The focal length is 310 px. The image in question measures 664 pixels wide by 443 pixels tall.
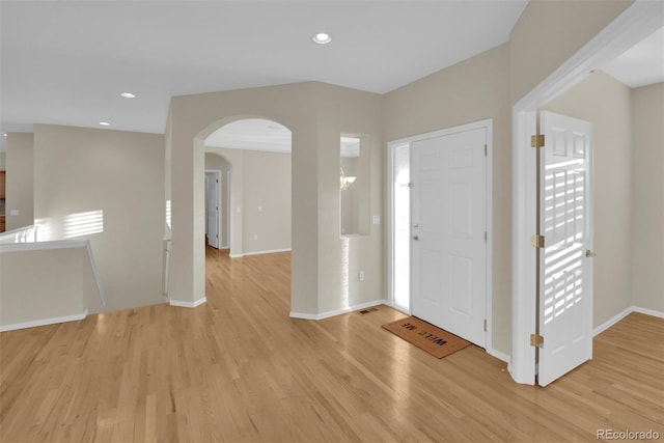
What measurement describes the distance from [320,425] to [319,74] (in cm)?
311

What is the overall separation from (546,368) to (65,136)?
25.2 feet

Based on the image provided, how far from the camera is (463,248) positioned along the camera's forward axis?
299 centimetres

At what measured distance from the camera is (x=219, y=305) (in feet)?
13.1

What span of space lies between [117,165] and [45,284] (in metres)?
3.39

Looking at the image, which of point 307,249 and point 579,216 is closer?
point 579,216

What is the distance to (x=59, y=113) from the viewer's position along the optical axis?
4.82 metres

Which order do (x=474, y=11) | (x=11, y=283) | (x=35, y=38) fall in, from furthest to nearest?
(x=11, y=283)
(x=35, y=38)
(x=474, y=11)

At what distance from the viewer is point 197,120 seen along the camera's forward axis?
3.86m

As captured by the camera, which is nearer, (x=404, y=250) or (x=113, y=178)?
(x=404, y=250)

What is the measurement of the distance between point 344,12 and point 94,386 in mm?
3229

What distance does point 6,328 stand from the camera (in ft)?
10.6

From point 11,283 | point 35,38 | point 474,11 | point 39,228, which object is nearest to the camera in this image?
point 474,11

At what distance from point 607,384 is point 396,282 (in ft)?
6.76

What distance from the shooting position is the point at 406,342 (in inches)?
116

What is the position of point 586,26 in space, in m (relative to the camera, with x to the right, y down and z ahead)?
(1.15, -0.88, 1.40)

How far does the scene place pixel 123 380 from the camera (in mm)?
2320

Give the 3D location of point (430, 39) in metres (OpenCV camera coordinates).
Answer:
(0.81, -1.50, 2.54)

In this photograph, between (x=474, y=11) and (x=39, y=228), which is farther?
(x=39, y=228)

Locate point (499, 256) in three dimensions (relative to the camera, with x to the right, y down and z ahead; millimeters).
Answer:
(1443, 304, 2656)

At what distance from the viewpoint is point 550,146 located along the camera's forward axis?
2.19m

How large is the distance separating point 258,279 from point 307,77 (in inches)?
133

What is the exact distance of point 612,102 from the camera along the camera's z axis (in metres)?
3.20
